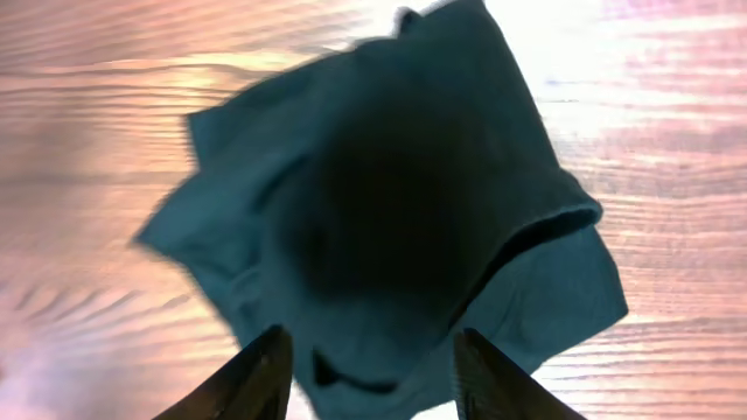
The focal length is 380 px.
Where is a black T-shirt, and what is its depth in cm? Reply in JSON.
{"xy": [351, 149], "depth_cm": 22.4}
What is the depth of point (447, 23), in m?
0.21
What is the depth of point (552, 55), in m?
0.20
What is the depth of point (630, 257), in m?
0.22
